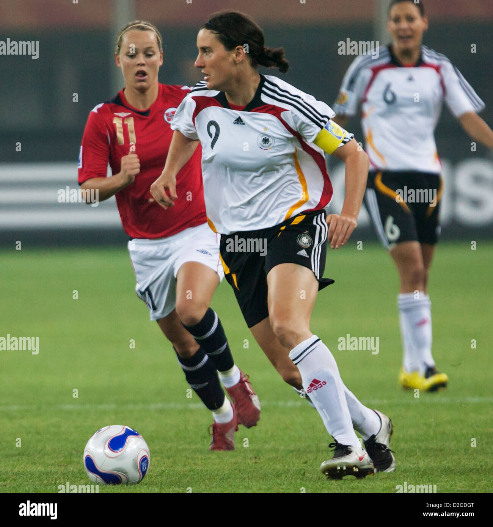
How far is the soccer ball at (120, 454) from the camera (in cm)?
863.3
